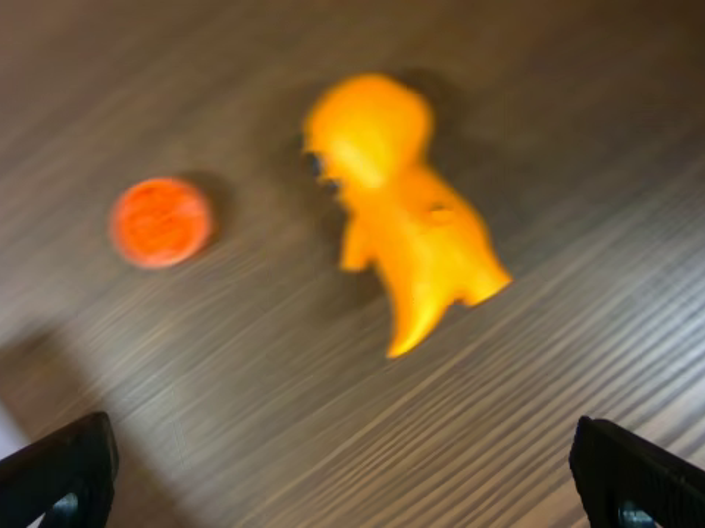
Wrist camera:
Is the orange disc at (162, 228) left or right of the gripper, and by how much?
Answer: 11.5 cm left
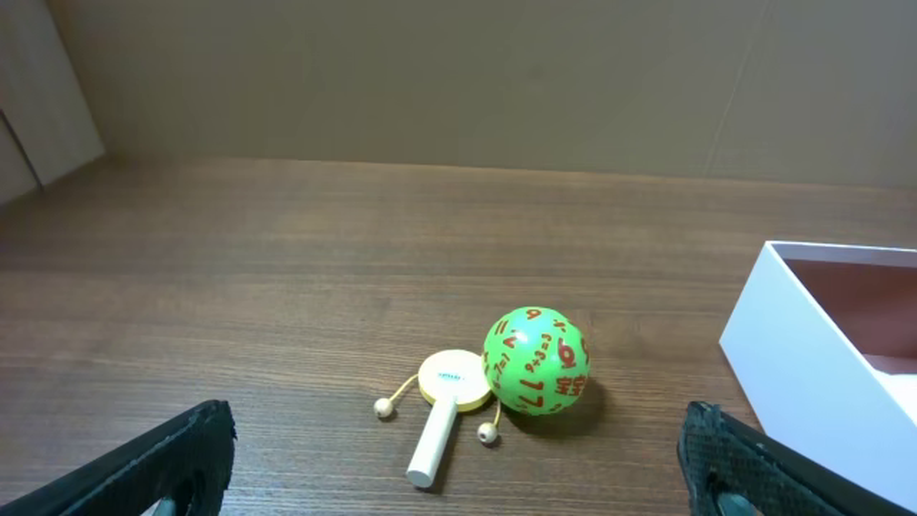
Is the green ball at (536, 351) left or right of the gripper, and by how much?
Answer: 4.4 cm right
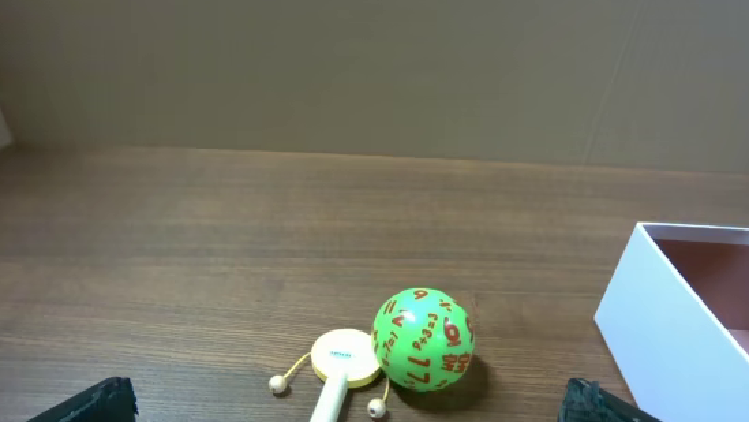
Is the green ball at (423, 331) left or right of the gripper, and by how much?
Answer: 4.4 cm right
